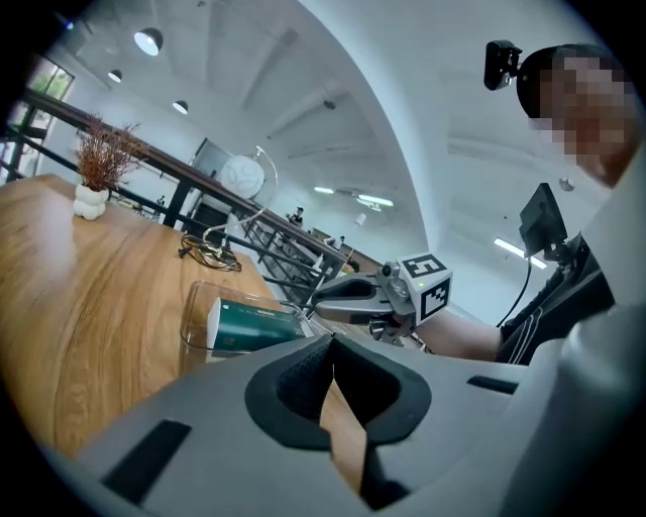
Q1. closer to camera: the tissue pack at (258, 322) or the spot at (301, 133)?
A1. The tissue pack at (258, 322)

